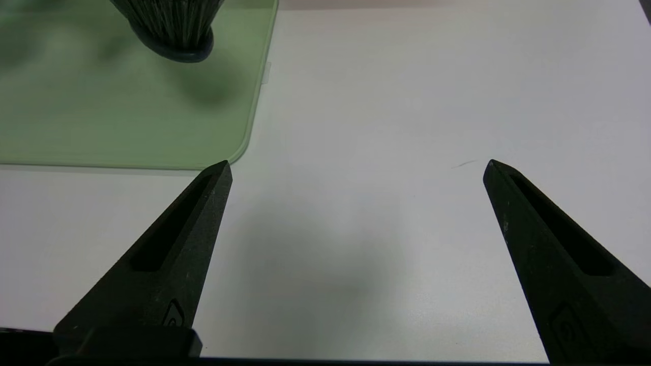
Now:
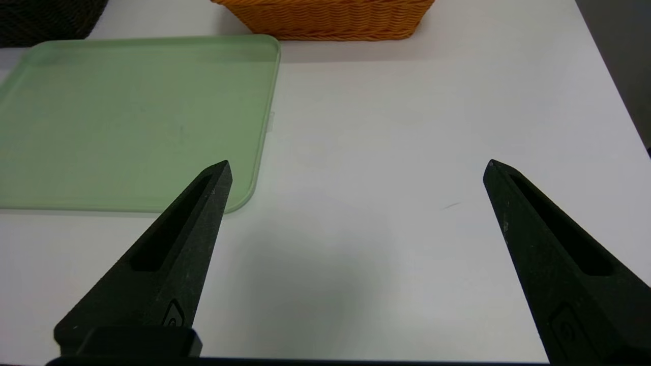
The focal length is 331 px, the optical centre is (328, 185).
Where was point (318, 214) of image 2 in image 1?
[317, 171]
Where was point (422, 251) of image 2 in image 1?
[431, 212]
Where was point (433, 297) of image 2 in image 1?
[441, 260]
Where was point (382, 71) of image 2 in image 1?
[389, 20]
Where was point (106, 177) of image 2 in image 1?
[87, 131]
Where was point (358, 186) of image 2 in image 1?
[361, 142]
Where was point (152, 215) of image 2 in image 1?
[137, 172]
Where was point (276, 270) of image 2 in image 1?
[271, 230]
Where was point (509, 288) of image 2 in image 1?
hidden
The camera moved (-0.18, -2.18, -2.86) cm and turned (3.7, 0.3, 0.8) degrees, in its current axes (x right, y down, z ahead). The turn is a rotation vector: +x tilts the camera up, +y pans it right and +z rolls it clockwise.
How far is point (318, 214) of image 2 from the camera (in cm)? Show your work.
Match in image 1: (317, 171)
Lens distortion: small
Without the rotation = (317, 171) rotated by (-3.7, -0.3, -0.8) degrees = (315, 193)
Disparity in y = 193 − 214 = -21 px
Pixels from centre = 193 − 185 = 8 px
Depth = (focal length × move down − pixels from centre × move ahead) / disparity = (331 × (-2.18) − 8 × (-2.86)) / (-21) = (-721.58 − (-22.88)) / (-21) = -698.7 / (-21) = 33.3 cm
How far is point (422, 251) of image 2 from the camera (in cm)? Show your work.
Match in image 1: (431, 212)
Lens distortion: small
Without the rotation = (431, 212) rotated by (-3.7, -0.3, -0.8) degrees = (430, 232)
Disparity in y = 232 − 251 = -19 px
Pixels from centre = 232 − 185 = 47 px
Depth = (focal length × move down − pixels from centre × move ahead) / disparity = (331 × (-2.18) − 47 × (-2.86)) / (-19) = (-721.58 − (-134.42)) / (-19) = -587.16 / (-19) = 30.9 cm
